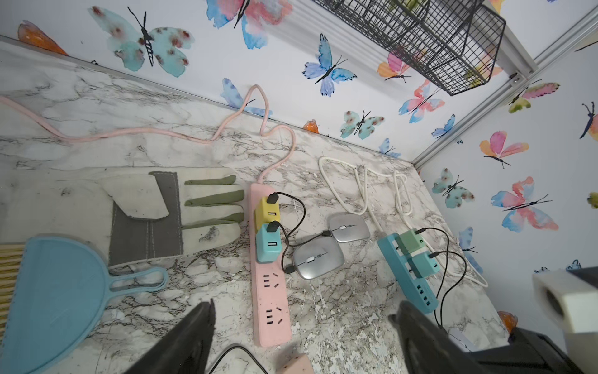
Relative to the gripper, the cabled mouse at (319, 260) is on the right.
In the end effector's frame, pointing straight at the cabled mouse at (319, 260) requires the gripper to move down.
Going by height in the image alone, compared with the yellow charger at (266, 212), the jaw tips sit lower.
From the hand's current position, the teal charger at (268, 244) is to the left.
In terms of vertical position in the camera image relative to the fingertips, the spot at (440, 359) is further down.
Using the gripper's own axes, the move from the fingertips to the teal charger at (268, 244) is 4.4 cm left, 9.5 cm down and 15.4 cm forward.
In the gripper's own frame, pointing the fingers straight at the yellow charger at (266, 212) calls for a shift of 5.0 cm left and 7.3 cm down.
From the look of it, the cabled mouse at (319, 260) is 36.3 cm from the camera.
